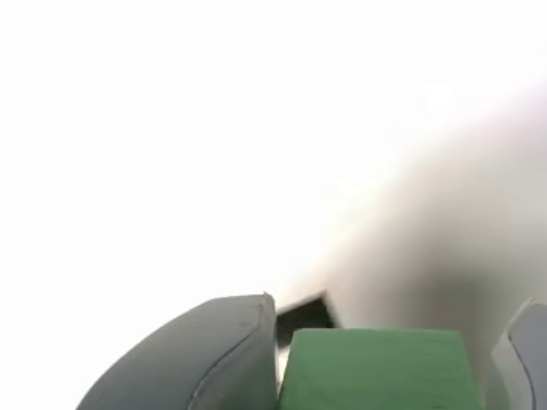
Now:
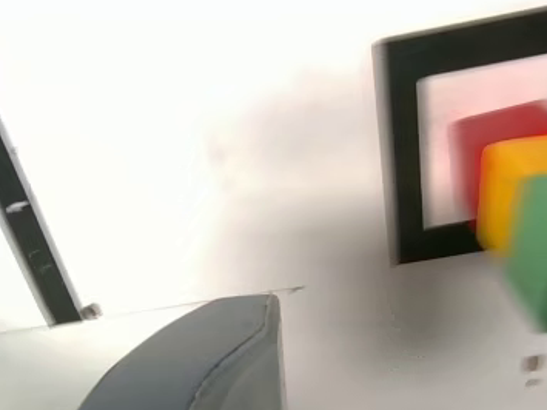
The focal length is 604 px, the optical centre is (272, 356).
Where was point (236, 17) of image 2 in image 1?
[19, 371]
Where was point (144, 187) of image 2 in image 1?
out of view
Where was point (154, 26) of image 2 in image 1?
out of view
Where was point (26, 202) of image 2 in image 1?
out of view
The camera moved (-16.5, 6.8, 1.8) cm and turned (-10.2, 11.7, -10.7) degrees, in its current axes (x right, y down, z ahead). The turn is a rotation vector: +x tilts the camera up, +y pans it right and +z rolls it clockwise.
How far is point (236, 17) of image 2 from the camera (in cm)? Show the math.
Match in image 1: (19, 371)
Lens distortion: small
Without the rotation = (19, 371) rotated by (10.2, -11.7, 10.7) degrees = (-136, 191)
Parallax in x = -136 - 236 = -372 px
Pixels from centre = -136 - 272 = -408 px
Depth = (focal length * move right - pixels from centre * move ahead) / parallax = (604 * (-16.5) - (-408) * 1.8) / (-372) = (-9966 - (-734.4)) / (-372) = -9231.6 / (-372) = 24.8 cm
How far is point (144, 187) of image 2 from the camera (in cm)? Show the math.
Match in image 1: out of view, so can't triangulate
Depth by eye ~ 28.7 cm
